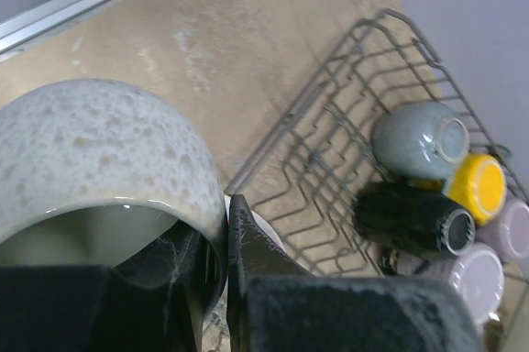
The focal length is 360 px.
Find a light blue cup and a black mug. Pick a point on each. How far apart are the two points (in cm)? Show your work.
Light blue cup: pixel (420, 141), depth ≈ 39.9 cm
Black mug: pixel (415, 221), depth ≈ 37.8 cm
Gap in the image plane ≈ 8.7 cm
Depth gap = 39.9 − 37.8 = 2.1 cm
Total distance = √(gap in the image plane² + depth gap²) = √(8.7² + 2.1²) = 8.9 cm
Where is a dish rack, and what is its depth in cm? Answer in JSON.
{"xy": [302, 178], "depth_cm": 42.9}
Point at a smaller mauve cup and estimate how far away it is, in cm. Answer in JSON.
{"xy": [505, 235], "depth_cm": 44.9}
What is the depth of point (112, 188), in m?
0.09
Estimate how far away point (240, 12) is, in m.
0.40
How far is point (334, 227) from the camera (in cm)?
45.0
